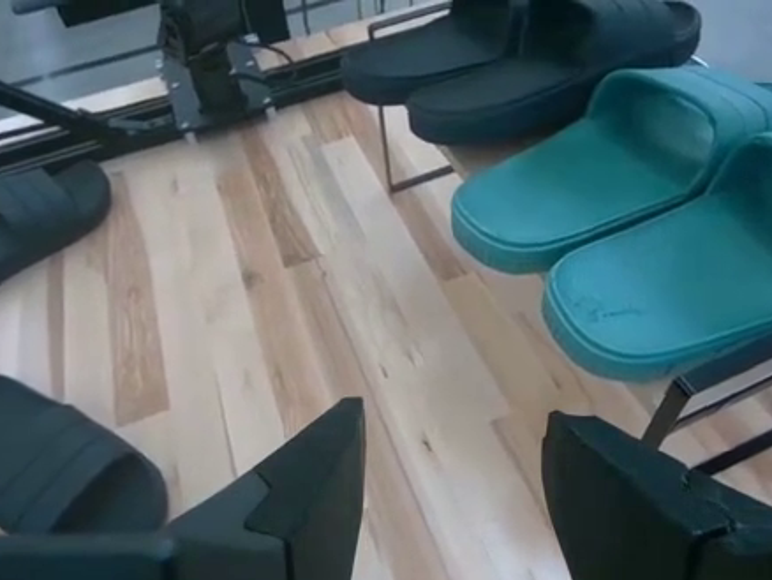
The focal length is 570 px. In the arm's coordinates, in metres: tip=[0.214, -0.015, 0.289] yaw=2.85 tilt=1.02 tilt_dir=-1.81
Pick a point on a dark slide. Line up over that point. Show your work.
Dark slide: at (524, 96)
Where the gripper would land: below the image
Error right in the image ≈ 0.069 m
Error up in the image ≈ 0.330 m
Image right, in the arm's axes = (cos(yaw), sin(yaw)) = (cos(2.85), sin(2.85)) = (-0.958, 0.287)
Image up, in the arm's axes = (-sin(yaw), cos(yaw)) = (-0.287, -0.958)
Move = error right × image right + error up × image up = 0.069 × (-0.958, 0.287) + 0.330 × (-0.287, -0.958) = (-0.161, -0.296) m
Goal = tip + move = (0.214, -0.015) + (-0.161, -0.296) = (0.053, -0.311) m
Distance to move = √((-0.161)² + (-0.296)²) = 0.337 m
Lined up before moving (within 0.02 m)? 0.337 ≥ 0.02, so no
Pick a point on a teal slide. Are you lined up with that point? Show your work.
Teal slide: at (633, 159)
Where the gripper would land: below the image
Error right in the image ≈ 0.129 m
Error up in the image ≈ 0.253 m
Image right, in the arm's axes = (cos(yaw), sin(yaw)) = (cos(2.85), sin(2.85)) = (-0.958, 0.287)
Image up, in the arm's axes = (-sin(yaw), cos(yaw)) = (-0.287, -0.958)
Move = error right × image right + error up × image up = 0.129 × (-0.958, 0.287) + 0.253 × (-0.287, -0.958) = (-0.196, -0.205) m
Goal = tip + move = (0.214, -0.015) + (-0.196, -0.205) = (0.018, -0.220) m
Distance to move = √((-0.196)² + (-0.205)²) = 0.284 m
Lined up (within 0.02 m)? 0.284 ≥ 0.02, so no
